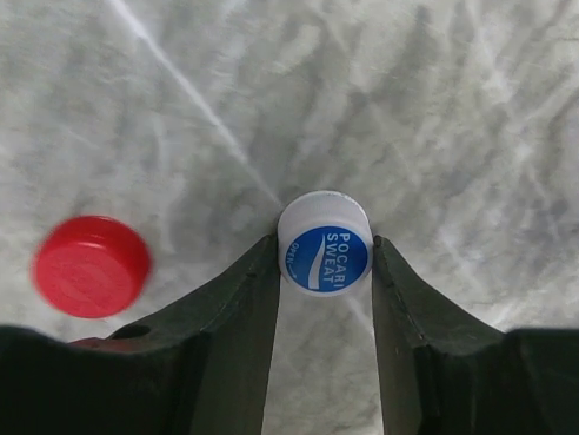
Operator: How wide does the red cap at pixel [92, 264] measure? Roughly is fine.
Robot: Roughly 3cm.
